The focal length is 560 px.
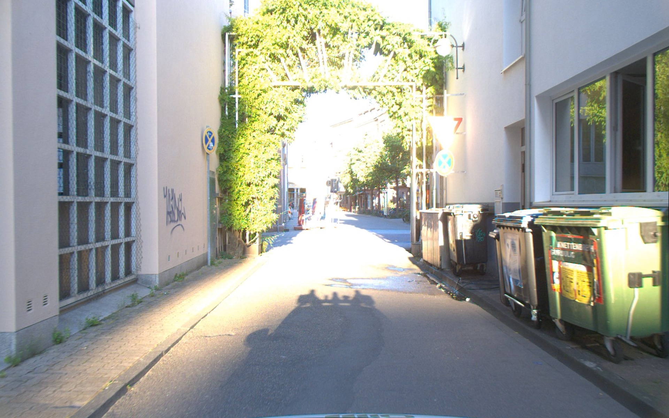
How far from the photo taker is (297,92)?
1592 cm

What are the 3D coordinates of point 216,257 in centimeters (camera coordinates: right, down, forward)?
(-320, 128, 1463)

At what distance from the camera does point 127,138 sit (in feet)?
30.5

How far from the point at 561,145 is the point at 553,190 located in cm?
69

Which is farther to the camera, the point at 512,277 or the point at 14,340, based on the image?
the point at 512,277

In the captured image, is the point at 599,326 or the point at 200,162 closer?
the point at 599,326

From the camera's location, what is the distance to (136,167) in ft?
30.7

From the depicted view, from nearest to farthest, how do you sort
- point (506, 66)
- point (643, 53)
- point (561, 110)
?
point (643, 53)
point (561, 110)
point (506, 66)

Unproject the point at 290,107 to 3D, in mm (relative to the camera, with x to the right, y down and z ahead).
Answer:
(-1377, -2579, 15470)

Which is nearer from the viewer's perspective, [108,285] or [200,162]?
[108,285]

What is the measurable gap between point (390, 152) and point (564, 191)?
45286 millimetres

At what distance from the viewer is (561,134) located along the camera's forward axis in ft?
29.1

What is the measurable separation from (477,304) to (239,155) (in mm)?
8459

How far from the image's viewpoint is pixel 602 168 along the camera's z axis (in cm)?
2980

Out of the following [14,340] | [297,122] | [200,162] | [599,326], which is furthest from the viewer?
[297,122]

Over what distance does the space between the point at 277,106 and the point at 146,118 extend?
246 inches

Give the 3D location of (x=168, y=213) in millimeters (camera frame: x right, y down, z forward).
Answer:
(-3050, 128, 10005)

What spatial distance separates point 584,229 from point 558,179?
140 inches

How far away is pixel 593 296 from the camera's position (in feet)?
17.6

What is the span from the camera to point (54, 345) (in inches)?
223

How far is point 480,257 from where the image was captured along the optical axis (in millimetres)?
11092

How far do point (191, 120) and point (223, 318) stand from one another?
18.6ft

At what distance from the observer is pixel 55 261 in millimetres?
5706
